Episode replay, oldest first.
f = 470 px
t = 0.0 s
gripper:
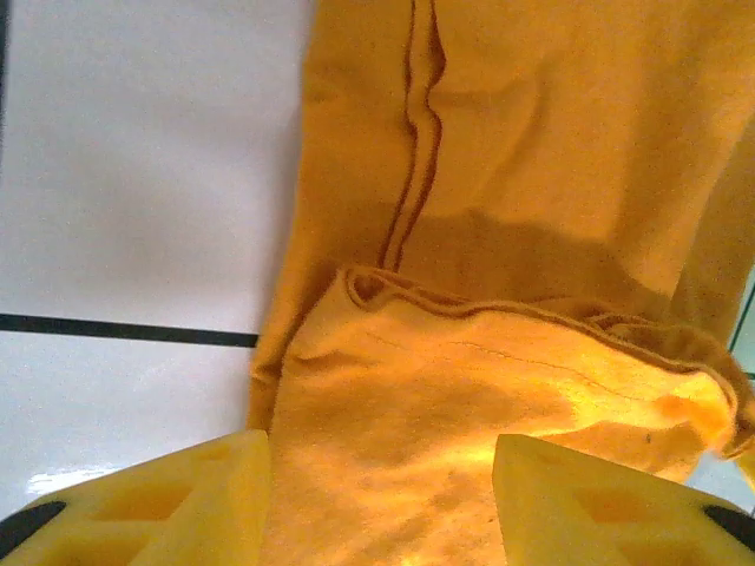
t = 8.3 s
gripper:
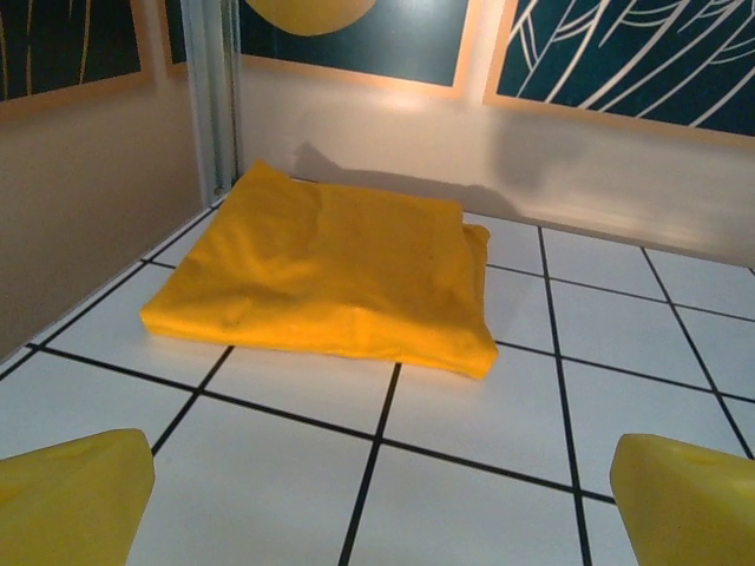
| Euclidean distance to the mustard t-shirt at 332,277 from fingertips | 20.9 cm. |
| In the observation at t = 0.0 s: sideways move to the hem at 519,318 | Right 3.7 cm. |
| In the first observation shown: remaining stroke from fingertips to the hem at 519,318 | 3.8 cm. |
